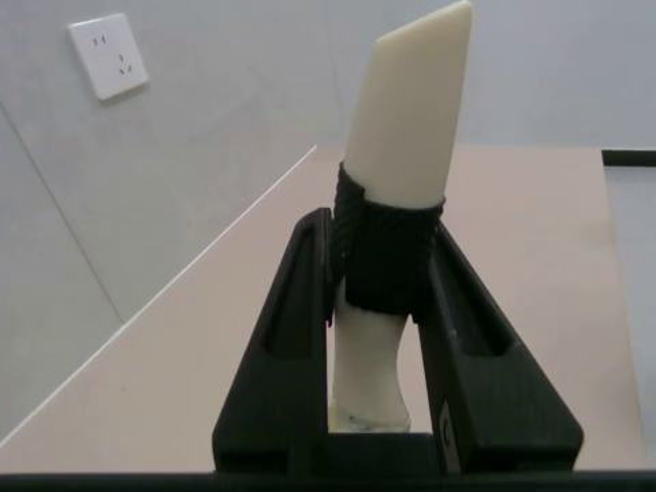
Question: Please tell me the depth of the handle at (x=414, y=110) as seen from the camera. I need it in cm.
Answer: Somewhere near 7.2 centimetres.

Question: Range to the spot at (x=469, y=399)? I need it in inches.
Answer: About 2.5 inches.

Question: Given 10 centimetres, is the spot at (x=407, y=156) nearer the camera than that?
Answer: yes

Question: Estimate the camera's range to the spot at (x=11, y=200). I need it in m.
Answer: About 0.416 metres.

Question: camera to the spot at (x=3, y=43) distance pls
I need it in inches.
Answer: Its depth is about 14.9 inches.

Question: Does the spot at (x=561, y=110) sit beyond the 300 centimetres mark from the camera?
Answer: no

